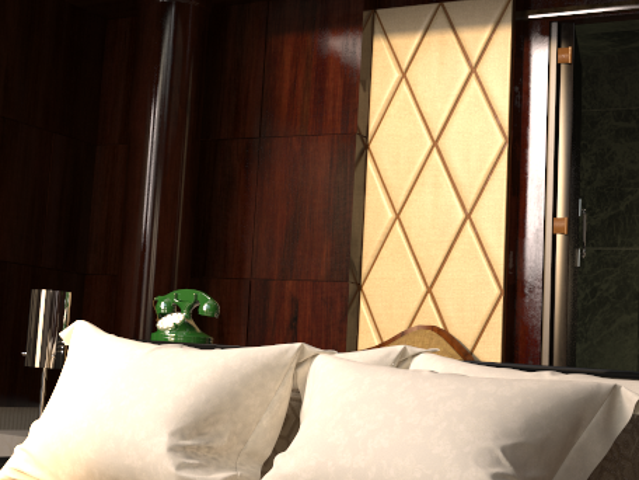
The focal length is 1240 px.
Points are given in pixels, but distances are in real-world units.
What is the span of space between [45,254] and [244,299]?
0.92 metres

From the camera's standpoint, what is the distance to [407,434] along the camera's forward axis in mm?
1792

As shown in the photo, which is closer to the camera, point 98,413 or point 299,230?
point 98,413

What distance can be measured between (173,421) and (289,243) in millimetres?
3240

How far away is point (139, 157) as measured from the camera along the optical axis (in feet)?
16.9

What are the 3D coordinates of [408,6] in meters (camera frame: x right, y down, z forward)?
(0.37, -0.97, 5.20)

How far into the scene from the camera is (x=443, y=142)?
505 centimetres

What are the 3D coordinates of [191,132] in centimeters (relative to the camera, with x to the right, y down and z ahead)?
(-54, -45, 521)

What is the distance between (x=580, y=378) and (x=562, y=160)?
2.89 metres

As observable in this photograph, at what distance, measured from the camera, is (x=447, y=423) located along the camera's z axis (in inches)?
70.3

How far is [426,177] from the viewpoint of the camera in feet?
16.6

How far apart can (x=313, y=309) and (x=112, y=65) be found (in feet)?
5.20

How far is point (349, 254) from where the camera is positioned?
200 inches

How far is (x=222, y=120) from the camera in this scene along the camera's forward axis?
5.44 metres

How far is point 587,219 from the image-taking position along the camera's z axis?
6398 mm

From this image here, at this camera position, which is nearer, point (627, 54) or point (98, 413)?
point (98, 413)

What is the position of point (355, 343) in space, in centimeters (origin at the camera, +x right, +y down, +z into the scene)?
(14, 41, 512)

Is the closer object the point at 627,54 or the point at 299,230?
the point at 299,230

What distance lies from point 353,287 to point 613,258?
5.83 feet

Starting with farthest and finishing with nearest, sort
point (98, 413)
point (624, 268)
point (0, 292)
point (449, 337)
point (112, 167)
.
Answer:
point (624, 268) → point (112, 167) → point (0, 292) → point (449, 337) → point (98, 413)

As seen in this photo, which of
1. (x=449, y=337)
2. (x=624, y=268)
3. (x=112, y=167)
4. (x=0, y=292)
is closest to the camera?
(x=449, y=337)

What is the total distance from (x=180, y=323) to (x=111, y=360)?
83cm

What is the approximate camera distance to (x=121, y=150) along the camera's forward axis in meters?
5.68
